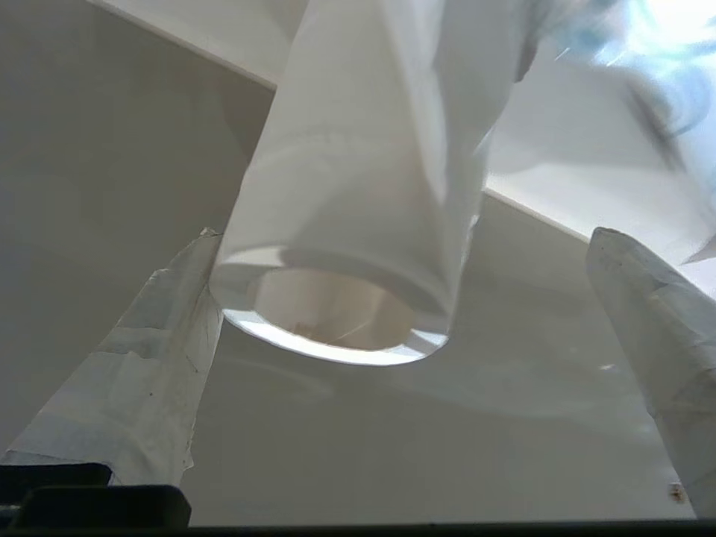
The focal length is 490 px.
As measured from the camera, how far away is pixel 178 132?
16.9 cm

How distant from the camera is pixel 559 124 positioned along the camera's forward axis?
19.7 centimetres

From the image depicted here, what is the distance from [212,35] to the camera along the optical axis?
184 millimetres

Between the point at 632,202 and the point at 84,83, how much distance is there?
0.775 ft

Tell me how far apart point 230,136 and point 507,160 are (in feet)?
0.40

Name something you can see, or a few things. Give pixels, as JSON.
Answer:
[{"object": "white roll", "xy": [350, 223]}]

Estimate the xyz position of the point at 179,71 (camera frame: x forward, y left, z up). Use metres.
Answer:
(0.179, 0.066, 0.073)

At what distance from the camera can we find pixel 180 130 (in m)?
0.17

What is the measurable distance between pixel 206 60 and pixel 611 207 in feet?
0.64

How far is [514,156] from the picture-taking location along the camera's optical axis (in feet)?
0.70

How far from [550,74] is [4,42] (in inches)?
7.30

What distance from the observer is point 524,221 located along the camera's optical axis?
0.771ft

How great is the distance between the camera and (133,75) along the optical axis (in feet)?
0.56

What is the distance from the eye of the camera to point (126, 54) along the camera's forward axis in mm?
172

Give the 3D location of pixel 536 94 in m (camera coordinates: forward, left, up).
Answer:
(0.185, -0.069, 0.067)
